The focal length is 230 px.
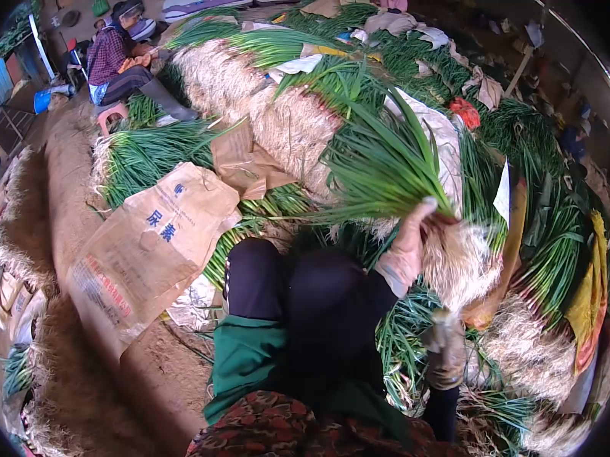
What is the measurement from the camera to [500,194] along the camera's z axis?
0.57 m

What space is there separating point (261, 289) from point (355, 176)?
1.015 feet

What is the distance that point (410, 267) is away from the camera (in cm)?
32.4

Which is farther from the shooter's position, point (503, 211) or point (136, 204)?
point (136, 204)

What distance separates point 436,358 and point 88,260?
3.970 feet

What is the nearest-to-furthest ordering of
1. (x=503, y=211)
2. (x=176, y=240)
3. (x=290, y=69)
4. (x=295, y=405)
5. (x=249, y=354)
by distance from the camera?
(x=295, y=405), (x=249, y=354), (x=503, y=211), (x=290, y=69), (x=176, y=240)

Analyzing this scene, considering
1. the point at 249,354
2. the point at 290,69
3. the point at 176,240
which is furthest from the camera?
the point at 176,240

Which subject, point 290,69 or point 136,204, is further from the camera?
point 136,204

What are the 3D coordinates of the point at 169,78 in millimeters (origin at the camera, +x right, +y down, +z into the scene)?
(-989, -1113, 1250)

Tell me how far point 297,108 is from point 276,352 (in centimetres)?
68.0

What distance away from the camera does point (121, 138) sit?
0.87 meters

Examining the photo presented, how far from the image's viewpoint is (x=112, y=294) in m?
0.65

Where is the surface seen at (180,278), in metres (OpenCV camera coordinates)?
(-0.469, 0.191, 0.782)

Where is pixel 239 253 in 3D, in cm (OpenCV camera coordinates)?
(-13.5, 5.2, 46.7)

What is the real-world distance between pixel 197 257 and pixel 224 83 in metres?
0.78

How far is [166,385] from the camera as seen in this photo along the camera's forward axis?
0.55 metres

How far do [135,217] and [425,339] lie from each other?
1.15 meters

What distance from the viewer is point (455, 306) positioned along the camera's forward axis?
0.31 meters

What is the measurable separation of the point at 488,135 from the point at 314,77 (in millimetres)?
1771

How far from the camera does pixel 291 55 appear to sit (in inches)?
34.70

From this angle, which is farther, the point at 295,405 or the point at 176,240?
the point at 176,240

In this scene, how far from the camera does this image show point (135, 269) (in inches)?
29.84

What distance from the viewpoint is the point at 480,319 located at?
534 millimetres
